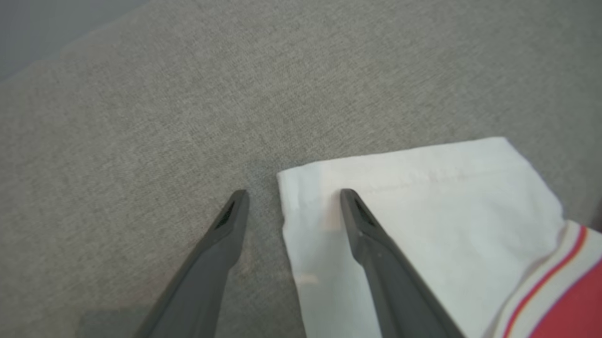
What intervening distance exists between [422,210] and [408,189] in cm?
1.3

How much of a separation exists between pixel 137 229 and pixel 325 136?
4.29 inches

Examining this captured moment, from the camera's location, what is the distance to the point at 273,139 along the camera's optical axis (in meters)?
0.131

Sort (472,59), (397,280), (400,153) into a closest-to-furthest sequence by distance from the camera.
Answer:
1. (397,280)
2. (400,153)
3. (472,59)

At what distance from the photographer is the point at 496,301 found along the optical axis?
11.5cm

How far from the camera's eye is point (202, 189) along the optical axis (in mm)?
120

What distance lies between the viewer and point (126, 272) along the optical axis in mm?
108

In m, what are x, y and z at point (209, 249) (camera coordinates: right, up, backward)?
(-0.029, -0.027, -0.073)

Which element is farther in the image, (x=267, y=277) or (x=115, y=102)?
(x=115, y=102)

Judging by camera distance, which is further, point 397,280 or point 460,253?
point 460,253

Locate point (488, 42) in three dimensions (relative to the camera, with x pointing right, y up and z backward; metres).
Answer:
(0.140, 0.090, -0.164)

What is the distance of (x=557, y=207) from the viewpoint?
131 millimetres

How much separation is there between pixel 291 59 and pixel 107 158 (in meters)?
0.120

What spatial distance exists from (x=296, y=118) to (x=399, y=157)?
6.2 cm

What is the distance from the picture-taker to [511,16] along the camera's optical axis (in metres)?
0.177

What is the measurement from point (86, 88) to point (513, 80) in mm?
283

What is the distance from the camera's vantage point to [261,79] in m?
0.142

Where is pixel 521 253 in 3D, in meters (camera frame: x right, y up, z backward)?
(0.121, -0.049, -0.121)

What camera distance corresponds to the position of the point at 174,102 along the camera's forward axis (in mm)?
135

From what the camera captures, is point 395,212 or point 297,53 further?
point 297,53

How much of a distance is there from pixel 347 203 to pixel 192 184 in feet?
0.261

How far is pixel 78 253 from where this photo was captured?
4.28 inches

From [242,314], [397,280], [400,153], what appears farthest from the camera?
[400,153]
